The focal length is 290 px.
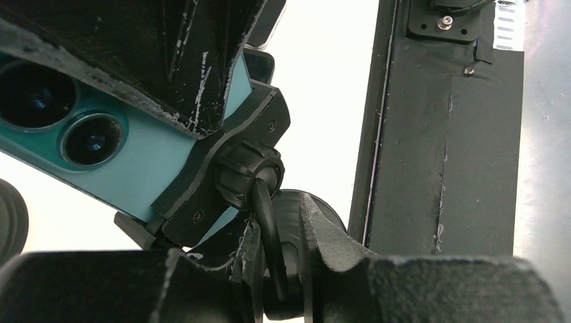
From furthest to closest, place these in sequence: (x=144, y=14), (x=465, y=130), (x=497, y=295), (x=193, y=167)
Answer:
(x=465, y=130), (x=193, y=167), (x=144, y=14), (x=497, y=295)

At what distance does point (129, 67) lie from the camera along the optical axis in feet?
0.223

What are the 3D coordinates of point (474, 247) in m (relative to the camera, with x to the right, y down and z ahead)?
(0.168, 0.076, 0.263)

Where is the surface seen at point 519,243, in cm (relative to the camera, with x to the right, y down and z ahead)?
(20.9, 7.3, 26.2)

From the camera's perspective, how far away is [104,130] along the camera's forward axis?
0.259 feet

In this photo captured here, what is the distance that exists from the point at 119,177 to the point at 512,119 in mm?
331

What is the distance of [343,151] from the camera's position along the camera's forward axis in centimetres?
28.4

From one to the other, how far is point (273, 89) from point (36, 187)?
0.983 feet

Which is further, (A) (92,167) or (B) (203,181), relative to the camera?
(B) (203,181)

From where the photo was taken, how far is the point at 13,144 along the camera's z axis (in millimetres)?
64

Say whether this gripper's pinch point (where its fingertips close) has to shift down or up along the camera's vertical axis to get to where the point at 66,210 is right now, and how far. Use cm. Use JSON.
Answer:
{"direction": "down", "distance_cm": 2.7}

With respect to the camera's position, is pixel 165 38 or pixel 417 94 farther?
pixel 417 94

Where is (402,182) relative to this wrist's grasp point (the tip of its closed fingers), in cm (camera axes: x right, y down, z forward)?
(10.8, -0.1, 12.6)

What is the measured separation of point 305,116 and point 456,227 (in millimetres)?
176

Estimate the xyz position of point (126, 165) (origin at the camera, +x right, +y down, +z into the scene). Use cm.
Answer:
(-5.2, 0.0, 9.3)

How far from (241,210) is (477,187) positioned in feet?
0.820

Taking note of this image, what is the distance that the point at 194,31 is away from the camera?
7.9cm

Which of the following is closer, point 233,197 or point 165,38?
point 165,38

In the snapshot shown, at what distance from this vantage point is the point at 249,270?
0.085m

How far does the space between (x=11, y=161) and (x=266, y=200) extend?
0.331 metres

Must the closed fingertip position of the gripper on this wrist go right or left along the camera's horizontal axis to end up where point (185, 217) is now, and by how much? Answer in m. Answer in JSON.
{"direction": "left", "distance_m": 0.039}

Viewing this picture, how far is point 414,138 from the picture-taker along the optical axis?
0.281 metres

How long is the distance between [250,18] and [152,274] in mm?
76

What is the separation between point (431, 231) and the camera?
10.53 inches

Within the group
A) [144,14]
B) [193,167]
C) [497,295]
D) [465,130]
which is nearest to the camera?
[497,295]

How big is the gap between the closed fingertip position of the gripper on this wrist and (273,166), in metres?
0.033

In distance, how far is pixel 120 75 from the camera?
0.220ft
